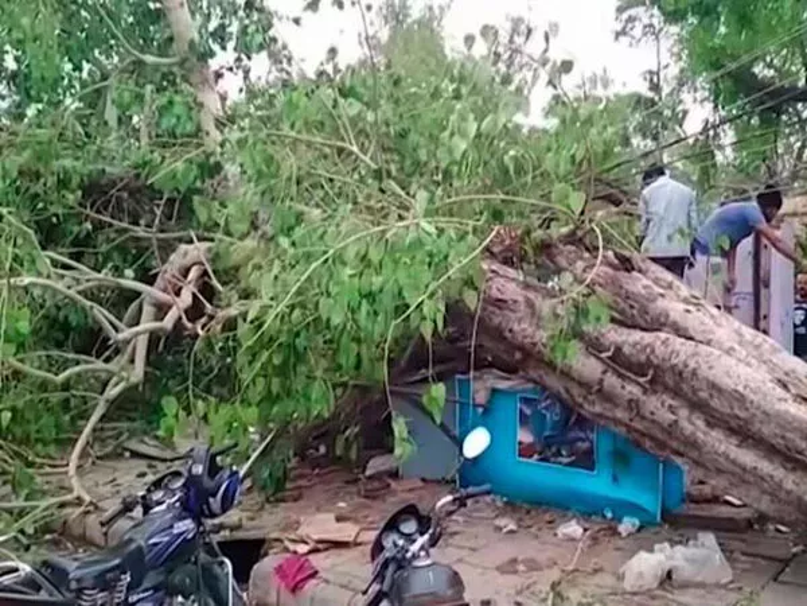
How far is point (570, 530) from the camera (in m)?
4.430
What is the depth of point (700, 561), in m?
3.838
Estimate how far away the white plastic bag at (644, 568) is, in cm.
378.7
